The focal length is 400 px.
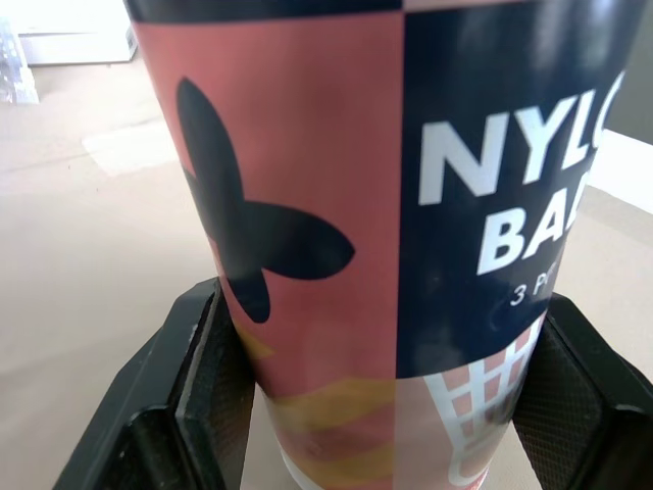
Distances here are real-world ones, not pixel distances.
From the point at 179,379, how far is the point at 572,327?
64mm

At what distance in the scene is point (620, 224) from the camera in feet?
0.573

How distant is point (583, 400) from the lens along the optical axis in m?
0.060

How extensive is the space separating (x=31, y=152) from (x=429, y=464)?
10.18 inches

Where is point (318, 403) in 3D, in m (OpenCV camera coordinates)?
(-0.002, 0.025, 0.063)

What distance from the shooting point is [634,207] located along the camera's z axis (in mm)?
184

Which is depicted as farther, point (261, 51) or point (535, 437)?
point (535, 437)

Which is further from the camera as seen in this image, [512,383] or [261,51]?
[512,383]

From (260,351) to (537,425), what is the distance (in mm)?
52

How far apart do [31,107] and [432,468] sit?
326mm

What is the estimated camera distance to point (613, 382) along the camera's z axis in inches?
2.29

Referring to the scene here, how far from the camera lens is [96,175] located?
0.680ft

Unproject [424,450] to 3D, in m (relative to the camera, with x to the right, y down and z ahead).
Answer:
(0.016, 0.034, 0.066)

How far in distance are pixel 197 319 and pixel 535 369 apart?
6.0 cm

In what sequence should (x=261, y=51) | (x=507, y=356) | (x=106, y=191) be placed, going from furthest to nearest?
(x=106, y=191)
(x=507, y=356)
(x=261, y=51)

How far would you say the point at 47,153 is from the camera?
0.731 feet

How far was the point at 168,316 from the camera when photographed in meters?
0.068

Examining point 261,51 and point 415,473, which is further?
point 415,473

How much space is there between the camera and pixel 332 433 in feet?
0.216

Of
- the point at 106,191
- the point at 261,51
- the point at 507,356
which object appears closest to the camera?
the point at 261,51

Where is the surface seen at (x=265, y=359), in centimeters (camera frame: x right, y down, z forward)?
(-1.0, 1.9, 6.5)

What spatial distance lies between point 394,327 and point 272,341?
0.063ft

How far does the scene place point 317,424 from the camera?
0.066 metres
